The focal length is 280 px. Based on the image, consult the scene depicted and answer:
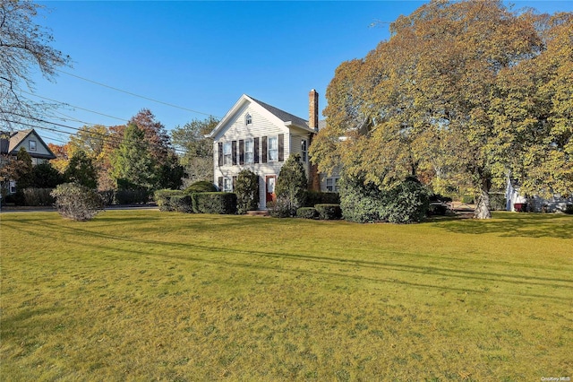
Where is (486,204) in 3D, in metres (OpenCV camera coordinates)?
(11.34, 0.74, 16.00)

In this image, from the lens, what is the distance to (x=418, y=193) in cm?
1438

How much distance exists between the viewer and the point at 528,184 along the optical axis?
31.1 feet

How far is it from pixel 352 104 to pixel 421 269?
10.8m

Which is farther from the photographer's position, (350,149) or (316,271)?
(350,149)

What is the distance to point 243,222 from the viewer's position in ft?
45.4

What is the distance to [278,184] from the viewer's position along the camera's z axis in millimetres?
17562

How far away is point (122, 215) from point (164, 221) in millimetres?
4639

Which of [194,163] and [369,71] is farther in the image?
[194,163]

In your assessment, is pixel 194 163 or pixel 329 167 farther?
pixel 194 163

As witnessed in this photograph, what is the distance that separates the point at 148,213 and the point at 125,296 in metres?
15.8

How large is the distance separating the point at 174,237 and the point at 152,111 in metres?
42.8

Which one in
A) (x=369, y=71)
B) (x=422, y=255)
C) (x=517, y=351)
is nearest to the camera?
(x=517, y=351)

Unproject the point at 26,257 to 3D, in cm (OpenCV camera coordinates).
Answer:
(-626, 161, 680)

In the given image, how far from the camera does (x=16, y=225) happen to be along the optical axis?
40.5ft

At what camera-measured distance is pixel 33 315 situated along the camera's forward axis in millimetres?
3744

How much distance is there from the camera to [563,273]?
5895mm

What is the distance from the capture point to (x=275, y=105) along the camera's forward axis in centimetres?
2545

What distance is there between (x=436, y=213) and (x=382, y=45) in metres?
11.8

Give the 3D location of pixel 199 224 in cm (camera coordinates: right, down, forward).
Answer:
(-402, 155, 1300)

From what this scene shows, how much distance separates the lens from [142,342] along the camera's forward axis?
307cm

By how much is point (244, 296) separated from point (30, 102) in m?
15.0

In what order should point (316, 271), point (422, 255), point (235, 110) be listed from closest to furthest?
point (316, 271) < point (422, 255) < point (235, 110)
